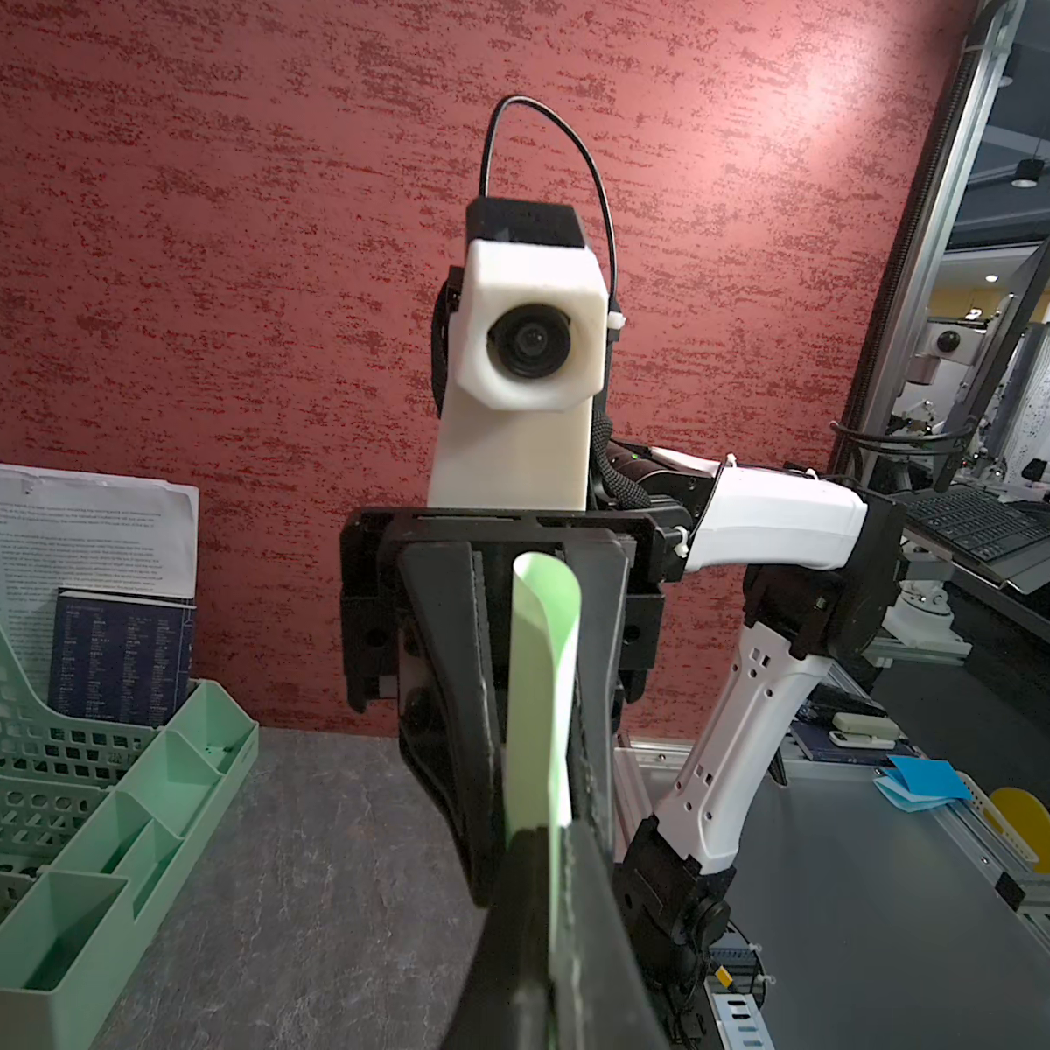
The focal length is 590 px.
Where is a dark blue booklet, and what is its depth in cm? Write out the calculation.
Location: (122, 636)
Edge pixels: (115, 721), (127, 593)
Size in pixels = sqrt((127 - 115)^2 + (721 - 593)^2) = 129 px
Actual size: about 13.1 cm
Depth = focal length * actual size / size in pixels = 590 * 13.1 / 129 = 59.9 cm
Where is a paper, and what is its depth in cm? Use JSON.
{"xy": [52, 530], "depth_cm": 61.1}
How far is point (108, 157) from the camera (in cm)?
57.8
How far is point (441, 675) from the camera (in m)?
0.141
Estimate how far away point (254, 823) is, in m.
0.631
